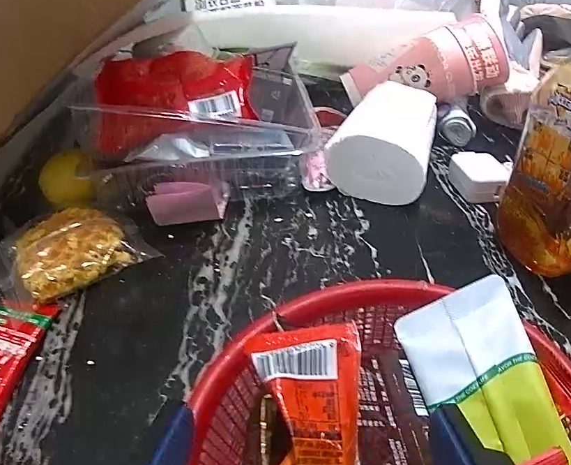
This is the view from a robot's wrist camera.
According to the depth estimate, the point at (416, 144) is 32.0 centimetres from the camera.
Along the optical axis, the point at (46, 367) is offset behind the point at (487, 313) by 6.7 centimetres.
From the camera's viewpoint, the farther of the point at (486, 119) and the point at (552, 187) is the point at (486, 119).
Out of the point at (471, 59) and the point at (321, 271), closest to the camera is the point at (321, 271).
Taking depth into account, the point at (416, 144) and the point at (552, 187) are 11.3 centimetres apart.
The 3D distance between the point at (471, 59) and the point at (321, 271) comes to 28.7 centimetres.
